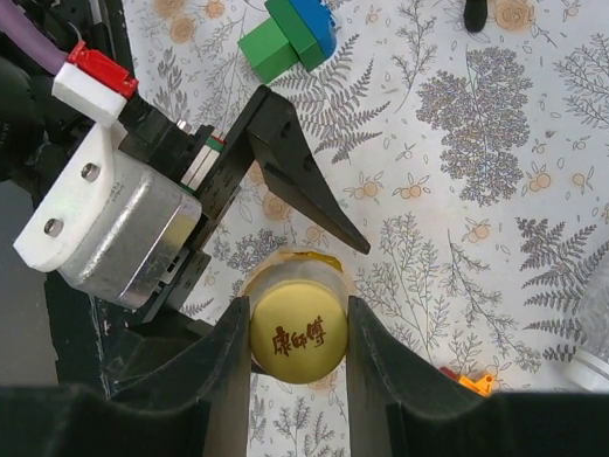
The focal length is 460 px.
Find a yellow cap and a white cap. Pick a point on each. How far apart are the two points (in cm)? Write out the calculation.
Yellow cap: pixel (298, 319), depth ~ 13.1 cm
White cap: pixel (586, 371), depth ~ 28.5 cm
Difference across the image ~ 18.6 cm
Depth difference = 28.5 - 13.1 = 15.4 cm
Total distance = sqrt(difference across the image**2 + depth difference**2) = sqrt(18.6**2 + 15.4**2) = 24.1 cm
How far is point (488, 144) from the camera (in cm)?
36.3
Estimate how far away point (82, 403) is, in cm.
3.4
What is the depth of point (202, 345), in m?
0.10
